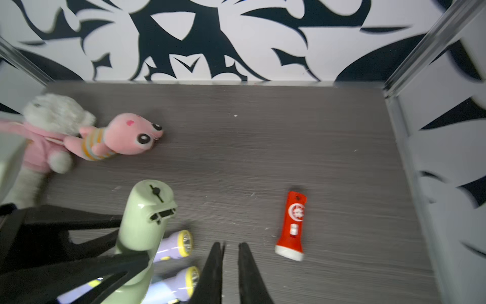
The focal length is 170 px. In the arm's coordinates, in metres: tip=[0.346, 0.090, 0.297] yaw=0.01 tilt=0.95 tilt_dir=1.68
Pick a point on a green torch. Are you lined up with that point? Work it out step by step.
Green torch: pixel (146, 218)
Going straight down, the gripper lands at: (255, 248)
Offset right in the image: about -0.071 m
Offset up in the image: about 0.019 m
Image right, in the arm's axes = (cos(yaw), sin(yaw)) = (cos(0.01), sin(0.01)) = (1.000, 0.010)
Image up, in the arm's axes = (-sin(yaw), cos(yaw)) = (-0.010, 1.000)
Move = offset right * image right + offset up * image up = -0.071 * (1.000, 0.010) + 0.019 * (-0.010, 1.000) = (-0.071, 0.018) m
Goal = tip + move = (0.346, 0.090) + (-0.071, 0.018) = (0.275, 0.108) m
Distance to move = sqrt((-0.071)^2 + 0.018^2) = 0.073 m
Lined up (within 0.02 m)? 0.073 >= 0.02, so no
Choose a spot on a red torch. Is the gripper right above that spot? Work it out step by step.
Red torch: pixel (291, 226)
Going straight down, the gripper lands at: (255, 248)
Offset right in the image: about 0.070 m
Offset up in the image: about 0.034 m
Image right, in the arm's axes = (cos(yaw), sin(yaw)) = (cos(0.01), sin(0.01)) = (1.000, 0.010)
Image up, in the arm's axes = (-sin(yaw), cos(yaw)) = (-0.010, 1.000)
Move = offset right * image right + offset up * image up = 0.070 * (1.000, 0.010) + 0.034 * (-0.010, 1.000) = (0.070, 0.035) m
Goal = tip + move = (0.346, 0.090) + (0.070, 0.035) = (0.416, 0.125) m
Distance to move = sqrt(0.070^2 + 0.035^2) = 0.078 m
Lined up (within 0.02 m)? 0.078 >= 0.02, so no
